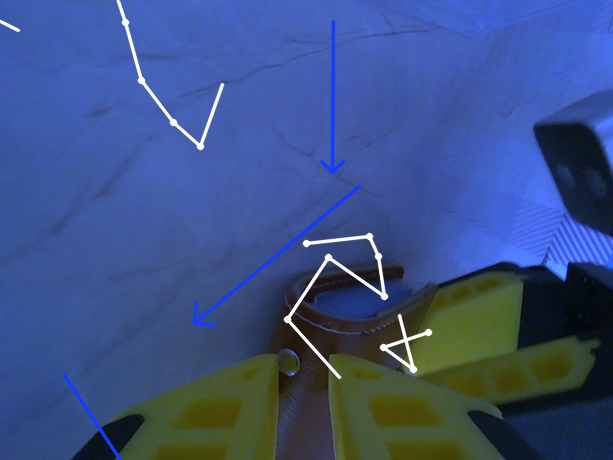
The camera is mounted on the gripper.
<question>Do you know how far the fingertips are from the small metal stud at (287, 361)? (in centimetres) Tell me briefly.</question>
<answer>About 0.7 cm from the small metal stud at (287, 361).</answer>
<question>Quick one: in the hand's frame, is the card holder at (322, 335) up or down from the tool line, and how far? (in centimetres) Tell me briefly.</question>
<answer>It's 0.7 cm up.</answer>
